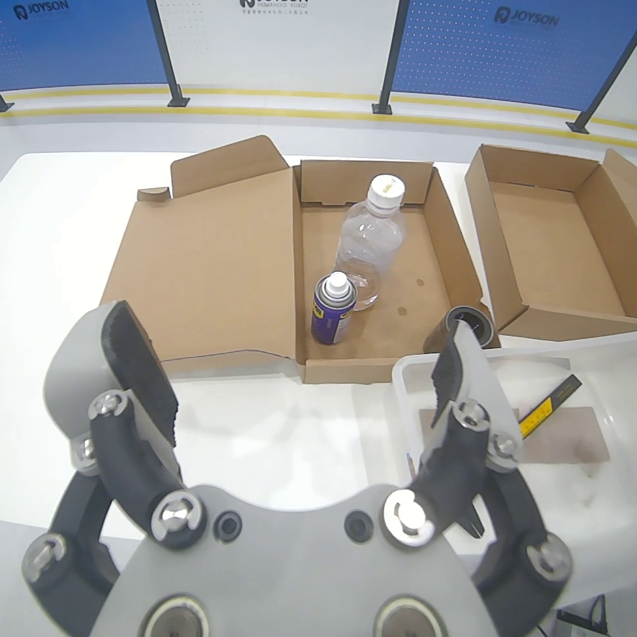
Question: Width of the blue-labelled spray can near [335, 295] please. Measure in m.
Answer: 0.041 metres

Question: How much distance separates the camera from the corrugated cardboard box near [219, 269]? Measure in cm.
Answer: 40.8 centimetres

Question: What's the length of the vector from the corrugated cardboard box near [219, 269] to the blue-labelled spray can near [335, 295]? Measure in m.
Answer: 0.172 metres

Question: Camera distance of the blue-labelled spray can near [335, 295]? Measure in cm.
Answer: 31.2 centimetres

